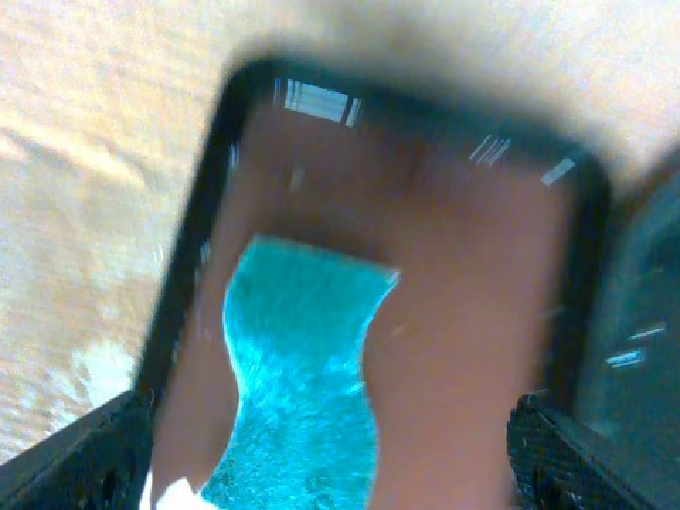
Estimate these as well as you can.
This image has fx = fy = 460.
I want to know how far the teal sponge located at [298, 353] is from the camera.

20.5 centimetres

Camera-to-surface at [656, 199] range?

24.5 centimetres

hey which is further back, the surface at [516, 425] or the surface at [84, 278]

the surface at [84, 278]

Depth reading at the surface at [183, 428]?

21.5 centimetres

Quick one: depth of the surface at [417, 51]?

25.7 centimetres

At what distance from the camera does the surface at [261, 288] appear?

20.7 centimetres

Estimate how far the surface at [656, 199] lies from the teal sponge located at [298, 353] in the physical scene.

20.4 centimetres

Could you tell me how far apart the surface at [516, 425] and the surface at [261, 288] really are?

13.5 centimetres

